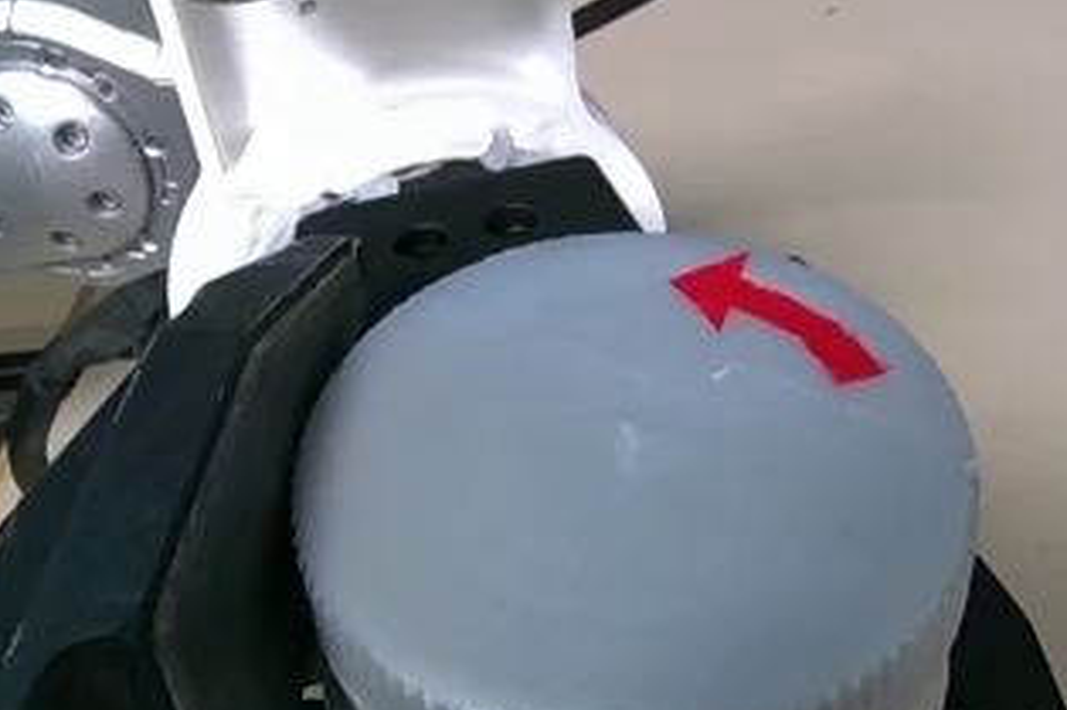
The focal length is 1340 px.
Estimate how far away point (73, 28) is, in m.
0.202
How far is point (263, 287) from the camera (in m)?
0.106
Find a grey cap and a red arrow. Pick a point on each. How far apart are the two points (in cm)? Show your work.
Grey cap: pixel (643, 484), depth: about 10.0 cm
Red arrow: pixel (718, 287), depth: about 11.8 cm
Difference in the image plane: about 1.5 cm
Depth difference = 11.8 - 10.0 = 1.8 cm
Straight-line distance = sqrt(difference in the image plane^2 + depth difference^2) = sqrt(1.5^2 + 1.8^2) = 2.3 cm
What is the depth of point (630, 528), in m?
0.097
